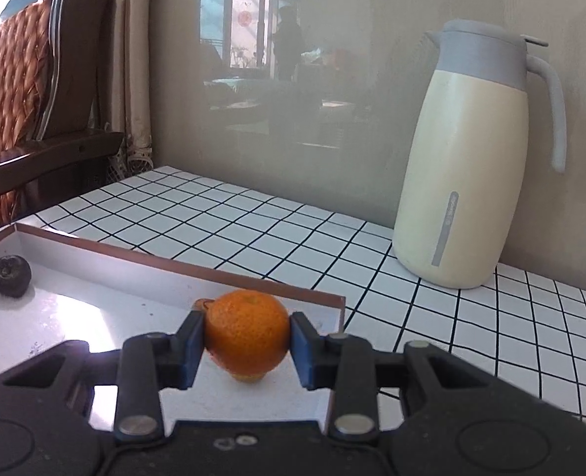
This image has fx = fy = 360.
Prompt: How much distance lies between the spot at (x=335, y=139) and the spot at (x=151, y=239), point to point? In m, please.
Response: Around 0.284 m.

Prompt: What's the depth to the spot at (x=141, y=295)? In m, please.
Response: That's 0.293 m.

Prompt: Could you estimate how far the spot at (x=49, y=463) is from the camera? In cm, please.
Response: I'd estimate 3.8 cm.

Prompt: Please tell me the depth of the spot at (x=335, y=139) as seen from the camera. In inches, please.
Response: 19.9 in.

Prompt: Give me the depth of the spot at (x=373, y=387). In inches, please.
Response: Roughly 2.8 in.

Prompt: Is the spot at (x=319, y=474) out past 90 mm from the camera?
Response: No.

